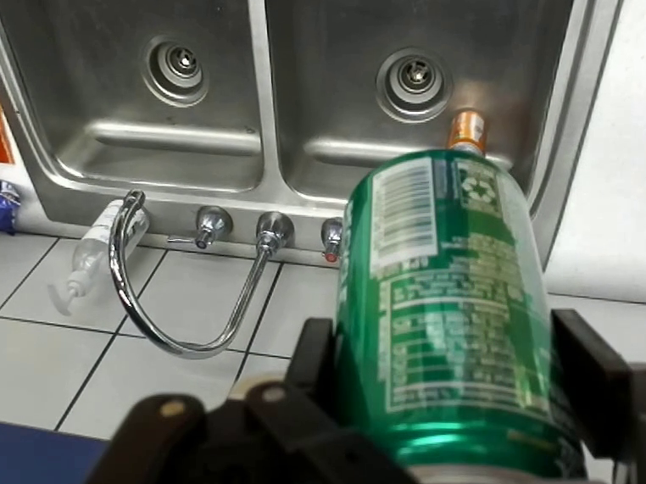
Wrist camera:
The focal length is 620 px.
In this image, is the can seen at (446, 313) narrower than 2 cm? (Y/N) N
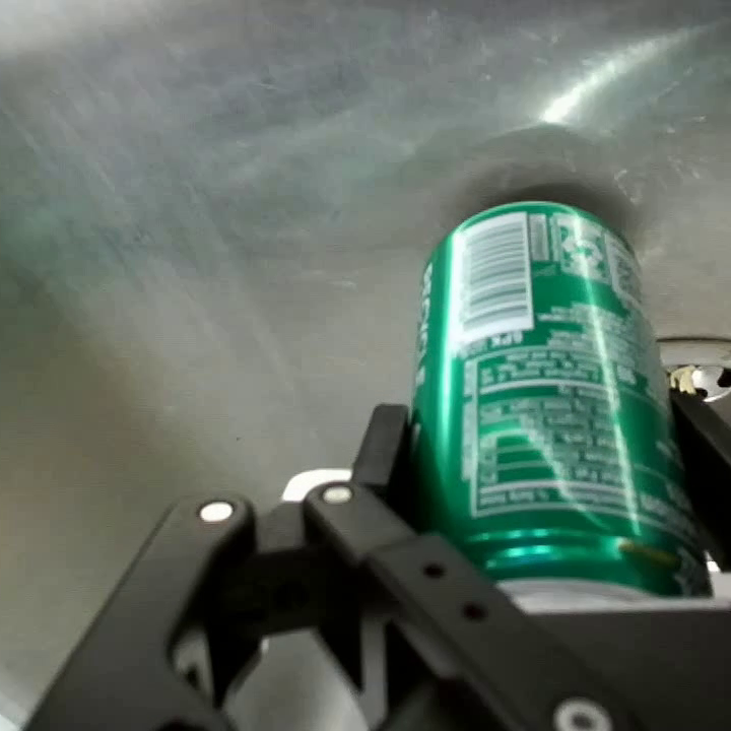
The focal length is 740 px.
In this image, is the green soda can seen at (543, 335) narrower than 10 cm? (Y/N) Y
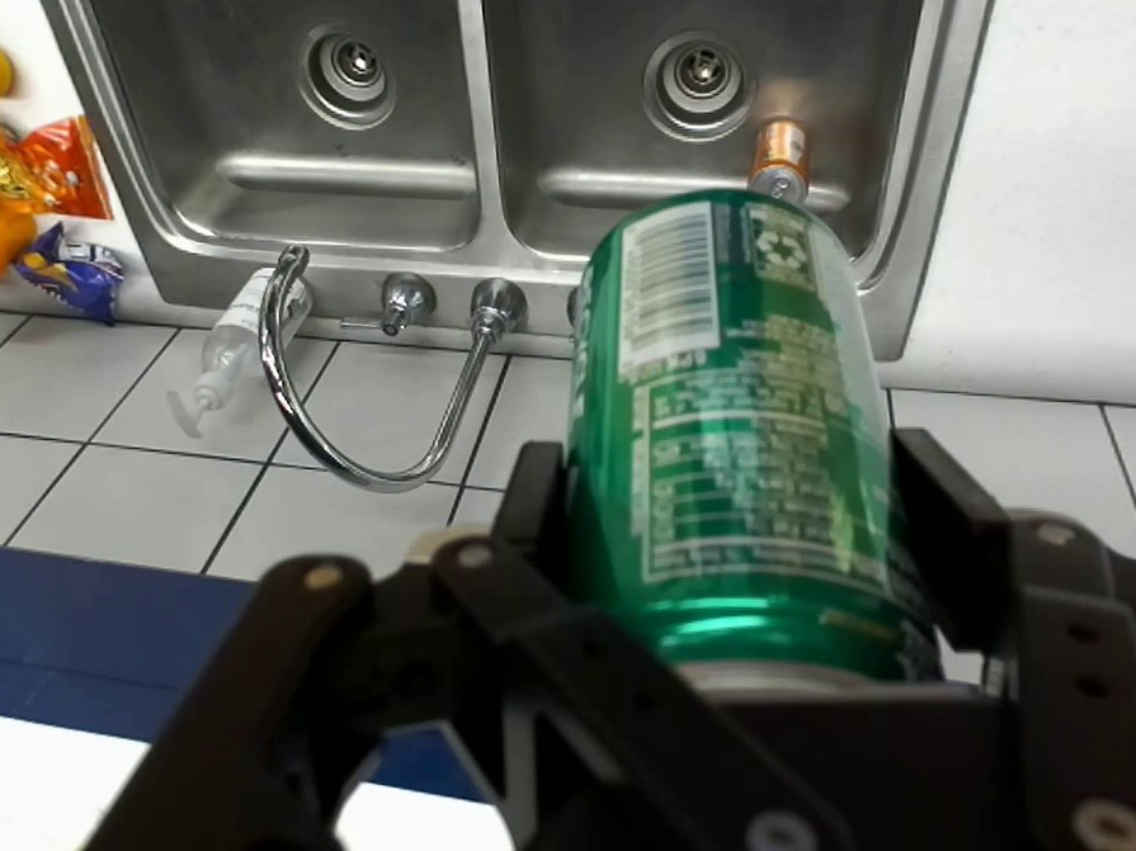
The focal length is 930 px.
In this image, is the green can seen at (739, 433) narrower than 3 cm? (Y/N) N
